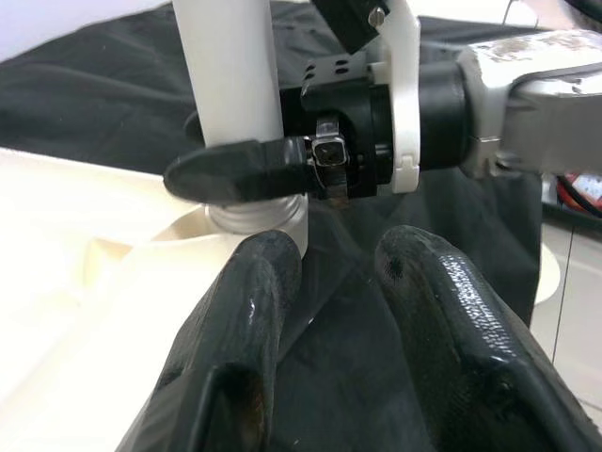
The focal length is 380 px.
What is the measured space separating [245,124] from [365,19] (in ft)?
0.201

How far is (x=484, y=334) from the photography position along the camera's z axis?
0.058 meters

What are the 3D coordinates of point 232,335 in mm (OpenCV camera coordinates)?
(-11, 17, 60)

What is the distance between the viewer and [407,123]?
146 mm

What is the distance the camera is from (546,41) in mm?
152

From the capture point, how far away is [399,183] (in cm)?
15.9

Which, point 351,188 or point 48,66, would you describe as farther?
point 48,66

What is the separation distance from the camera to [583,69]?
138 mm

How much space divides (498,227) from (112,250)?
9.46 inches

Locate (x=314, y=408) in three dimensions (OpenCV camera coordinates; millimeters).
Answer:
(5, 79, 165)

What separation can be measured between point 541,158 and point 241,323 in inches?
5.74

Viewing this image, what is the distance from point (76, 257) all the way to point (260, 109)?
0.445 feet

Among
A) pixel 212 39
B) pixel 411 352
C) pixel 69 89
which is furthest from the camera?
pixel 69 89

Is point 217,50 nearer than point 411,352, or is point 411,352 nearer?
point 411,352

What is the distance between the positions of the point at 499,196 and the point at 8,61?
21.93 inches

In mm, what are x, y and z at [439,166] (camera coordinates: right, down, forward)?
(59, -26, 165)

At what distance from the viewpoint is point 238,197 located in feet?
0.514

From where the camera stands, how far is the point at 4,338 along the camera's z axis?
179 mm

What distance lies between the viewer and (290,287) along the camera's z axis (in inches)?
3.60

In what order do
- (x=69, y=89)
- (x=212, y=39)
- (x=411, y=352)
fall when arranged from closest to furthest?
(x=411, y=352) < (x=212, y=39) < (x=69, y=89)

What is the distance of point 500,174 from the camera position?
16.4 cm

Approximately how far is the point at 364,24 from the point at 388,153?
0.048 m

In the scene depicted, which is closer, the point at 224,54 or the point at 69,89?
the point at 224,54
